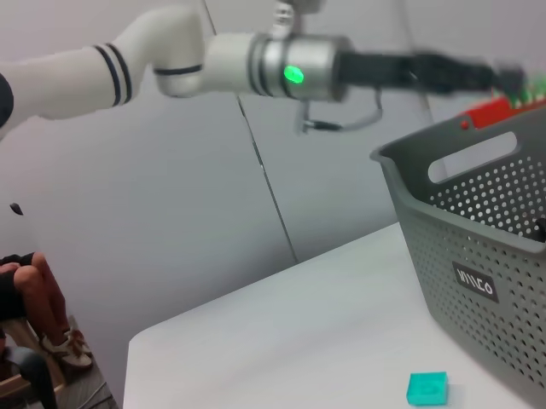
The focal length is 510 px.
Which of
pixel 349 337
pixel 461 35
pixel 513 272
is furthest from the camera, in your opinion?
pixel 461 35

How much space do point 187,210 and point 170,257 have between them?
0.092 metres

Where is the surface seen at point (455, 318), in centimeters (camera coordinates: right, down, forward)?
(16.7, 10.5, 49.1)

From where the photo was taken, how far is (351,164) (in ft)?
3.010

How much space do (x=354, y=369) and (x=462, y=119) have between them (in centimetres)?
29.9

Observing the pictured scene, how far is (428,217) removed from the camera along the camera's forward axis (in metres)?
0.439

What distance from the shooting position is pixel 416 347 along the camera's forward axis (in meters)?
0.547

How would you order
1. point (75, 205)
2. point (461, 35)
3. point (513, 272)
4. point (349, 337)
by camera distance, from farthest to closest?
point (75, 205) > point (461, 35) > point (349, 337) > point (513, 272)

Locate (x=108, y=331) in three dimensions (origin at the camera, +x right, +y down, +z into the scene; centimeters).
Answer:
(-30.8, 22.6, 94.6)

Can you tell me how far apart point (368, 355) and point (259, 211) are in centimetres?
41.1

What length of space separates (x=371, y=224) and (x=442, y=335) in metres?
0.415

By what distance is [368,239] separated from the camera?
876 millimetres

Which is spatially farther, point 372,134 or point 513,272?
point 372,134

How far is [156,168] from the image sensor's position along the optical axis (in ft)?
2.877

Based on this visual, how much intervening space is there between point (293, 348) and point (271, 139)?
390 mm

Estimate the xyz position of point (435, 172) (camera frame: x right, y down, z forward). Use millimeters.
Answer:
(284, -62, 940)

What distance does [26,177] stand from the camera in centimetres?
85.4

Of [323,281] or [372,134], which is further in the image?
[372,134]

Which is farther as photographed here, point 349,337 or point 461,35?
point 461,35

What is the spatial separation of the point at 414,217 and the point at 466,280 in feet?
0.262

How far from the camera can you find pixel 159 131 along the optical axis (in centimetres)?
86.1

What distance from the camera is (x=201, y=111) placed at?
860mm

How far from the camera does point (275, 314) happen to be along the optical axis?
727mm
